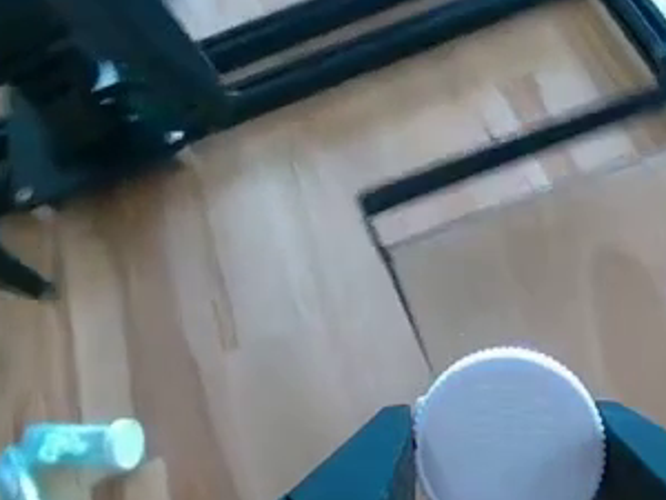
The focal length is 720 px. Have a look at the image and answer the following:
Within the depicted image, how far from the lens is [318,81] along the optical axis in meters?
0.522

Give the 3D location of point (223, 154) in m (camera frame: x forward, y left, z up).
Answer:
(0.519, 0.073, 0.065)

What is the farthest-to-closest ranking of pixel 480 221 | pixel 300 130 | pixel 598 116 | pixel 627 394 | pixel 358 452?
pixel 300 130
pixel 480 221
pixel 598 116
pixel 627 394
pixel 358 452

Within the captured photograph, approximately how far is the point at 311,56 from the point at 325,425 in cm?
26.8

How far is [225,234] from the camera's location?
48.2 centimetres

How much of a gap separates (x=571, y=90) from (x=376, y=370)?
22.8cm

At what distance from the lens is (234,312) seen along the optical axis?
0.448 meters

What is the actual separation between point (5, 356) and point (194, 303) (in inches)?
4.90

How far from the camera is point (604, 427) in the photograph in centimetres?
9.2

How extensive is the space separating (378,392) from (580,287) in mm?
185

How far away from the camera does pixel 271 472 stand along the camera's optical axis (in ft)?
1.270

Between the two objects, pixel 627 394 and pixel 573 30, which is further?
pixel 573 30

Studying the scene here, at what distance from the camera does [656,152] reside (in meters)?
0.247

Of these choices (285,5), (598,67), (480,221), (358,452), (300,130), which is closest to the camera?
(358,452)

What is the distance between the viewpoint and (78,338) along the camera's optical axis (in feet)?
1.543

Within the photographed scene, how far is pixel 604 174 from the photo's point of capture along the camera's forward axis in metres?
0.249

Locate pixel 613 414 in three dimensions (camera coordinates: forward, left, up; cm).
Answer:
(9.5, -3.9, -2.3)

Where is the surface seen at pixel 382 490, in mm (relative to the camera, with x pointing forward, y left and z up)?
(74, -5, -25)

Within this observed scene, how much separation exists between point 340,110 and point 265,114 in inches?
2.18

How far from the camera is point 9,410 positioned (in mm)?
456

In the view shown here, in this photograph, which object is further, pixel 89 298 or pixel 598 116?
pixel 89 298

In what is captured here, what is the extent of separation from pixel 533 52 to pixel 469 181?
0.994 feet
